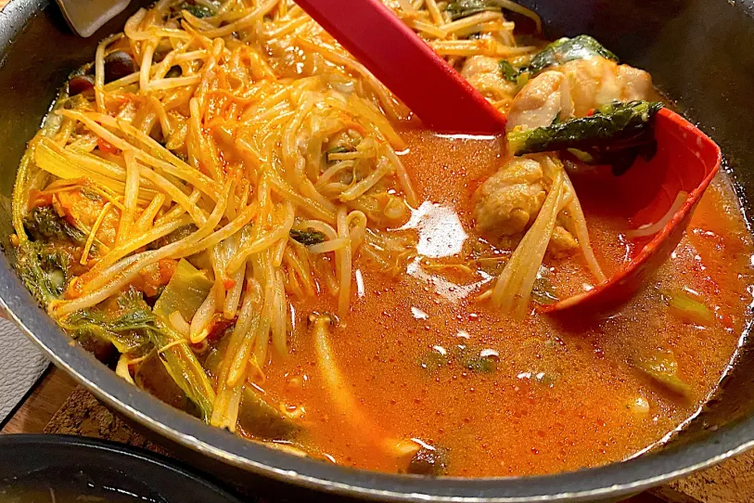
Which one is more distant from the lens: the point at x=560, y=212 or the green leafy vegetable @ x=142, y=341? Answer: The point at x=560, y=212.
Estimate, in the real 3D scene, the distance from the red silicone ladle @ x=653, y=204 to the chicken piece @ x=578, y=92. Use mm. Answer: ~48 mm.
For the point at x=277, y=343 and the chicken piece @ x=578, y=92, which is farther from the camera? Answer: The chicken piece @ x=578, y=92.
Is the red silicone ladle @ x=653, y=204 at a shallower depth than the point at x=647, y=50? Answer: Yes.
